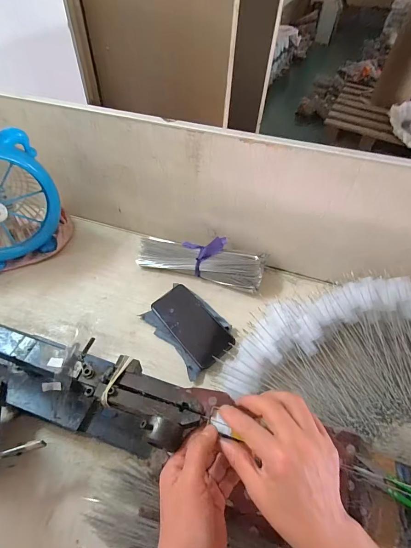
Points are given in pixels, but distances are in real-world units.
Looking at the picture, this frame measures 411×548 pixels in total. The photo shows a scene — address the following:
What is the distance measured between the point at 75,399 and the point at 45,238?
370 millimetres

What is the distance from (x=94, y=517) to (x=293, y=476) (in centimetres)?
29.8

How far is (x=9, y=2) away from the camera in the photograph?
75.5cm

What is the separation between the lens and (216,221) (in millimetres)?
616

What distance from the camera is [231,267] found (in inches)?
23.41

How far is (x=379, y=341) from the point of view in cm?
50.8

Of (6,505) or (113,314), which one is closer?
(6,505)

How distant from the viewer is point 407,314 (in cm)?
51.0

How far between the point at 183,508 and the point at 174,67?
68.39 inches

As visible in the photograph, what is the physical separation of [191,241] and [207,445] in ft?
1.502

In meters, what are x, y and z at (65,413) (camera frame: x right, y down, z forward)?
(-0.191, 0.191, 0.412)

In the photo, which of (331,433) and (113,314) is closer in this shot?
(331,433)

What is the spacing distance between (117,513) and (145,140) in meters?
0.563

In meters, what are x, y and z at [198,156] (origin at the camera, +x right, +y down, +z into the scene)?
(-0.012, -0.205, 0.524)

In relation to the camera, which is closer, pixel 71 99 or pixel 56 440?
pixel 56 440

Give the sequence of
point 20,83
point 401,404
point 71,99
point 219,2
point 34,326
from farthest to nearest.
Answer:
1. point 219,2
2. point 71,99
3. point 20,83
4. point 34,326
5. point 401,404

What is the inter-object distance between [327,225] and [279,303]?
6.72 inches

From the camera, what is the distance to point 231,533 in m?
0.371

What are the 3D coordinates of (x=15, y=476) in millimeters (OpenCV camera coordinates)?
(-261, 278, 415)

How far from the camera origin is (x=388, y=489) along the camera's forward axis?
0.368m

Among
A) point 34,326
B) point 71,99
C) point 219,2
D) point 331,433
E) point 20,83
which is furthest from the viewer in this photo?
point 219,2

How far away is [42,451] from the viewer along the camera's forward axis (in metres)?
0.431

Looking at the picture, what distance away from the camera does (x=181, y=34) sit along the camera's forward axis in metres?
1.388
